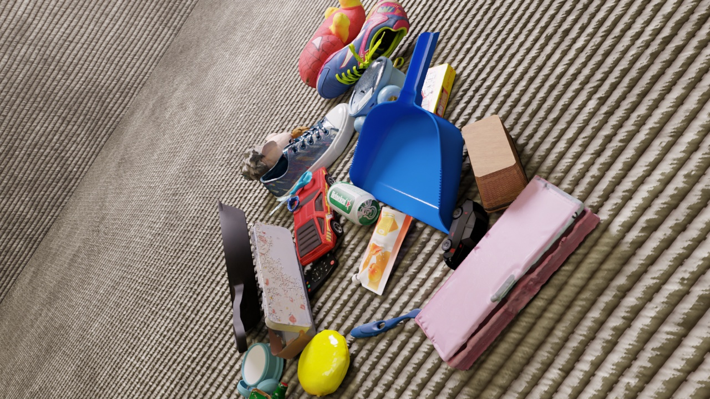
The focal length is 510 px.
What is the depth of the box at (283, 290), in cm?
83.1
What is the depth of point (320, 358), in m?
0.70
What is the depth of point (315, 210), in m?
0.86
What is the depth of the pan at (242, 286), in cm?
82.3
